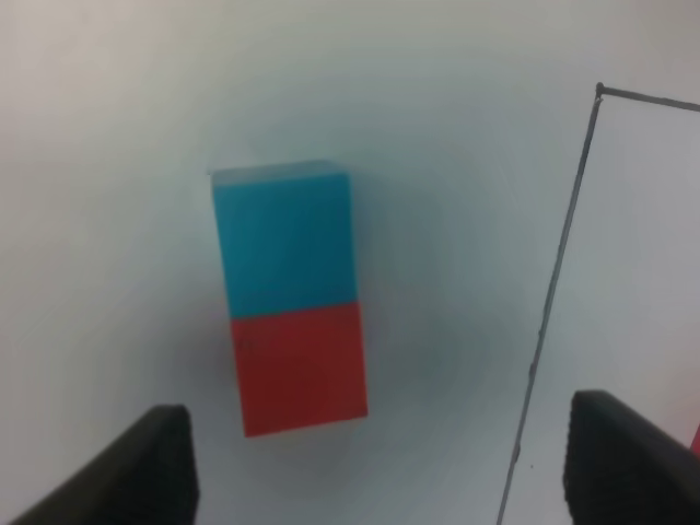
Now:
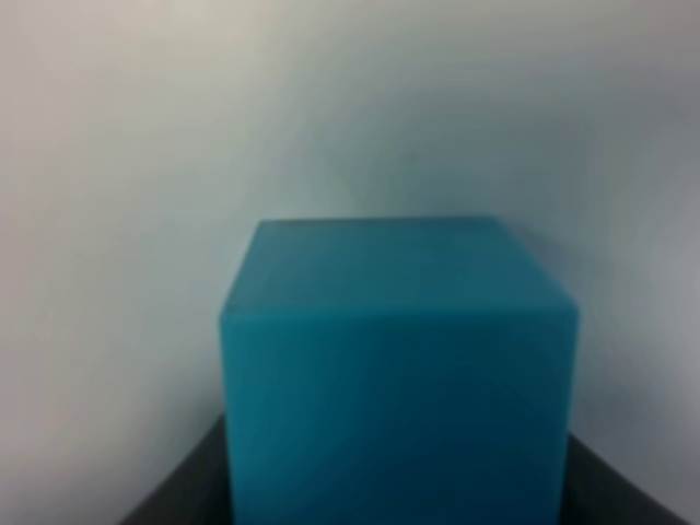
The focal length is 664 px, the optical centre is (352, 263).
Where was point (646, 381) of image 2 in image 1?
[408, 239]
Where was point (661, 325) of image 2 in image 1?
[409, 207]
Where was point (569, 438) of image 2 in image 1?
on the gripper
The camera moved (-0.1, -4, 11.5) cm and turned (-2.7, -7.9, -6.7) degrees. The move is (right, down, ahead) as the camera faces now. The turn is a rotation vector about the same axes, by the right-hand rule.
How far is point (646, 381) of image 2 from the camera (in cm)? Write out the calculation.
In image 1: (408, 239)
Lens distortion: small
With the camera's turn undone = (408, 239) rotated by (2.7, 7.9, 6.7) degrees = (506, 219)
Parallax in y = 219 − 381 = -162 px
Pixels from centre = 219 − 263 = -44 px
Depth = (focal length × move down − pixels from centre × move ahead) / parallax = (664 × (-4) − (-44) × 11.5) / (-162) = (-2656 − (-506)) / (-162) = -2150 / (-162) = 13.3 cm
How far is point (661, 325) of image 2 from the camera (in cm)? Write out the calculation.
In image 1: (409, 207)
Lens distortion: small
With the camera's turn undone = (409, 207) rotated by (2.7, 7.9, 6.7) degrees = (512, 186)
Parallax in x = 512 − 661 = -149 px
Pixels from centre = 512 − 352 = 160 px
Depth = (focal length × move right − pixels from centre × move ahead) / parallax = (664 × (-0.1) − 160 × 11.5) / (-149) = (-66.4 − 1840) / (-149) = -1906.4 / (-149) = 12.8 cm
